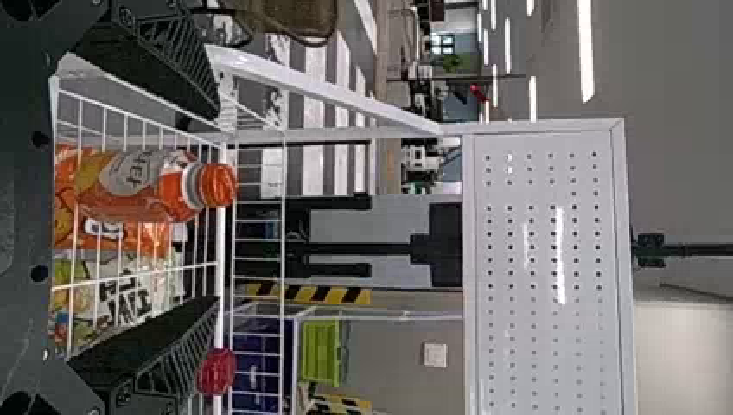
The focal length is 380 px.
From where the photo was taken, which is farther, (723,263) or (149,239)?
(723,263)

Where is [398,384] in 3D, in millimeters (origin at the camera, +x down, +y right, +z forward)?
(996, 177, 2077)

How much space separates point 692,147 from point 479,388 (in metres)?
2.70

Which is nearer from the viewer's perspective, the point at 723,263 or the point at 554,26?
the point at 723,263

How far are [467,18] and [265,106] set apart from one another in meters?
7.06

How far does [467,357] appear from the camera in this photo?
45.8cm

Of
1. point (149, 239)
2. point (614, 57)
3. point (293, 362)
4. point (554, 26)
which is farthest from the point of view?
point (554, 26)

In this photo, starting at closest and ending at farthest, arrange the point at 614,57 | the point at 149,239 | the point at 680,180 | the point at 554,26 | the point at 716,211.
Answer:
the point at 149,239, the point at 716,211, the point at 680,180, the point at 614,57, the point at 554,26

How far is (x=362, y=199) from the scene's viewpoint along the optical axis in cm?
169.6

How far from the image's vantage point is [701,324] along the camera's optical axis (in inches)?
70.20

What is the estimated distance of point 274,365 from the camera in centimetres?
180.8

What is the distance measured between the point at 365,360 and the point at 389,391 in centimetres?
21.3

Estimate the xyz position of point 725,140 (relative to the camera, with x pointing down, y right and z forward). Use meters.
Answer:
(-0.365, 2.011, 2.082)

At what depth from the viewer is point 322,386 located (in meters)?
2.14

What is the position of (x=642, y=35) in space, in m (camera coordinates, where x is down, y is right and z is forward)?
(-1.321, 2.133, 2.868)

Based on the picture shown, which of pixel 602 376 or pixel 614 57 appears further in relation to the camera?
pixel 614 57

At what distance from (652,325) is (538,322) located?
74.08 inches

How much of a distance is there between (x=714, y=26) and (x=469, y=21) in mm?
6427

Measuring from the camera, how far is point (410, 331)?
2081 mm

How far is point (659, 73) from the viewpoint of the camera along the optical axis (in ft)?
8.68

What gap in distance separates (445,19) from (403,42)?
1525 mm

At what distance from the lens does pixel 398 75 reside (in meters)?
6.89

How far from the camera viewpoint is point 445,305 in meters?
2.06
